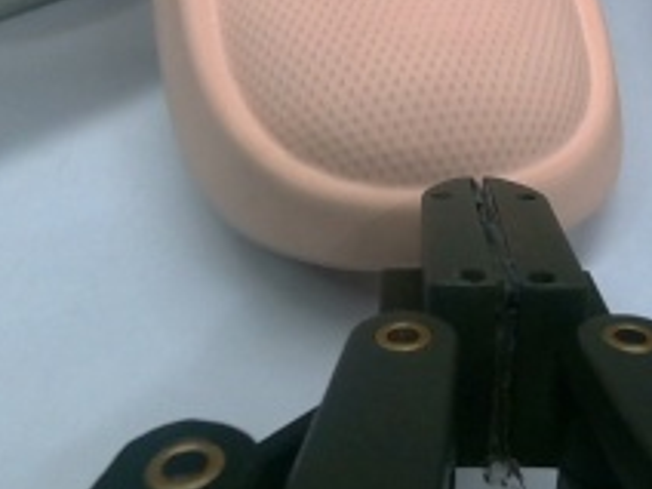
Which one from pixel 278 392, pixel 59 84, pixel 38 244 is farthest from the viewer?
pixel 59 84

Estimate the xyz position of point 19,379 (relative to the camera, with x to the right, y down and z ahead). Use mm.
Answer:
(-52, 23, 124)

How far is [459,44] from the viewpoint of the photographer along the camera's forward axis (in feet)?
0.35

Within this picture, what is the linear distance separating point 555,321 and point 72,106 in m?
0.12

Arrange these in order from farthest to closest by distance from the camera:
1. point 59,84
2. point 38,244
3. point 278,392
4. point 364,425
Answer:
point 59,84 → point 38,244 → point 278,392 → point 364,425

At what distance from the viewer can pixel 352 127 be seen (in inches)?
4.49

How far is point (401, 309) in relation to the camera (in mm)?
88

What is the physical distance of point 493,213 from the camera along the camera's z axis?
0.09 m

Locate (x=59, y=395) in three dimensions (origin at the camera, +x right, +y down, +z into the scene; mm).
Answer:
(-45, 26, 122)

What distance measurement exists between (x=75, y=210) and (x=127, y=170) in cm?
1.3

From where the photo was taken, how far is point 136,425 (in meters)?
0.12

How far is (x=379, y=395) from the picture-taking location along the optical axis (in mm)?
66

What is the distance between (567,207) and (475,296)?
0.138ft

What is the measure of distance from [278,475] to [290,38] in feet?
0.26

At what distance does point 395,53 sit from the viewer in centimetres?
11.7

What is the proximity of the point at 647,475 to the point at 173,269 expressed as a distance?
0.321ft

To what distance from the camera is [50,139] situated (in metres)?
0.15

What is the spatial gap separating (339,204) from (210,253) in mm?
36

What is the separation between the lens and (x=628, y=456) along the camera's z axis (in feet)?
0.19

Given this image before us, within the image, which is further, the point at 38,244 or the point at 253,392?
the point at 38,244

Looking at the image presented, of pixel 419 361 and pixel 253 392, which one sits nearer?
pixel 419 361

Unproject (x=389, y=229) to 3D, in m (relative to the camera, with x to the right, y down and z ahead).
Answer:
(0.010, -0.002, 0.103)
